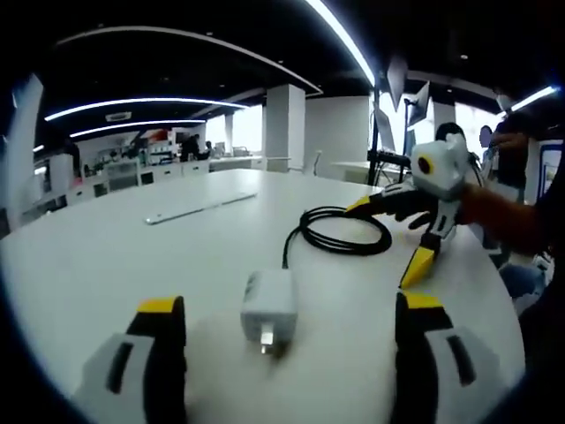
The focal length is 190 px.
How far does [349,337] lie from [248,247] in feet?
0.546

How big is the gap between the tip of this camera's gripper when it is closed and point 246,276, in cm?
7.1

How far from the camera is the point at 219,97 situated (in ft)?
14.738

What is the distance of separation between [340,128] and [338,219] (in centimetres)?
484.6

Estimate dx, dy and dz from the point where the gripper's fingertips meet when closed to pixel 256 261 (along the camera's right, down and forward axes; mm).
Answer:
(-33, 6, 84)

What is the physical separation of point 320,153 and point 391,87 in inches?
100.70

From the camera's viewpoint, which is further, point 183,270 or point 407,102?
point 407,102

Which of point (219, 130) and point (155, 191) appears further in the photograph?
point (219, 130)

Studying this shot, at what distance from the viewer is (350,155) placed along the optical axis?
4476 mm

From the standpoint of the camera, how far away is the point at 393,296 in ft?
0.485

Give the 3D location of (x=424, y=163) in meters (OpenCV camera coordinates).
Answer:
(0.174, -0.062, 0.185)

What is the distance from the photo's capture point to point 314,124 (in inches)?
187.95

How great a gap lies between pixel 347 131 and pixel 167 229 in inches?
195.11

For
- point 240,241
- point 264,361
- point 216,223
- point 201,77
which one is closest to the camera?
point 264,361

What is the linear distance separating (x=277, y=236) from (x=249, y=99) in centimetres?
600.3

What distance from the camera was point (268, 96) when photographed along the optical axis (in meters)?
4.055

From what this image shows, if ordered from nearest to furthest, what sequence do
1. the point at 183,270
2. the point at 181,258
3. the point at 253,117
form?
the point at 183,270 → the point at 181,258 → the point at 253,117

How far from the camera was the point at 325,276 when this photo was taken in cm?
18.4

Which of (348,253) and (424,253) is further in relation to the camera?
(348,253)

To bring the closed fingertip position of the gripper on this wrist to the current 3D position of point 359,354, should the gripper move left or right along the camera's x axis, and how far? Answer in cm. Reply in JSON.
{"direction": "right", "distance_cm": 5.3}

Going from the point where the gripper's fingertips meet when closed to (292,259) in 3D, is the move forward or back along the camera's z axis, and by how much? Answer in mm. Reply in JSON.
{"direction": "forward", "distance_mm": 93}

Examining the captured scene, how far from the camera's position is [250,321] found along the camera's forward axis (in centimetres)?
9.6

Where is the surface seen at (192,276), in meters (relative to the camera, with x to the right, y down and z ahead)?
(-0.100, 0.067, 0.170)

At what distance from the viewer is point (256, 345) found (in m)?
0.105

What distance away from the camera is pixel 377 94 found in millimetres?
766

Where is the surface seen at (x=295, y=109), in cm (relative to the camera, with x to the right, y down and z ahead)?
(19.0, -250.2, 403.1)

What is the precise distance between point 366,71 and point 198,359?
398.1 cm
